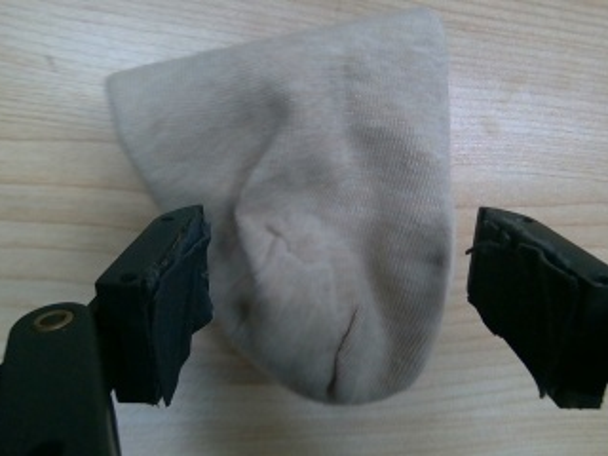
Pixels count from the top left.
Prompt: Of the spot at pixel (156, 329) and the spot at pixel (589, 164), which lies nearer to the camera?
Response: That's the spot at pixel (156, 329).

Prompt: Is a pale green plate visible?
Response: Nope.

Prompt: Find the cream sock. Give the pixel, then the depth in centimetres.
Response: (314, 219), 11.0 cm

